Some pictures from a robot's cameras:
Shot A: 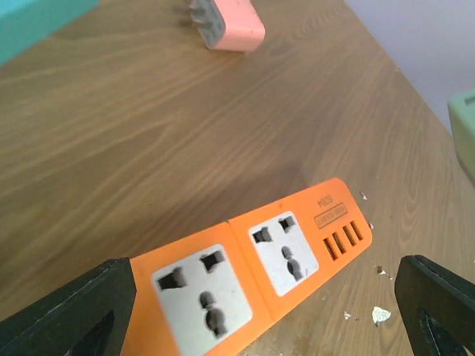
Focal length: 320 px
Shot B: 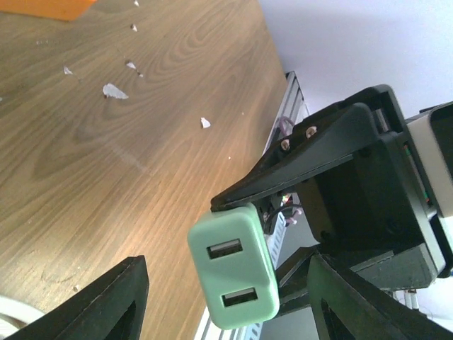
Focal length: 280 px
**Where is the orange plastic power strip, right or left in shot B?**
Left

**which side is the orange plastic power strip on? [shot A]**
Right

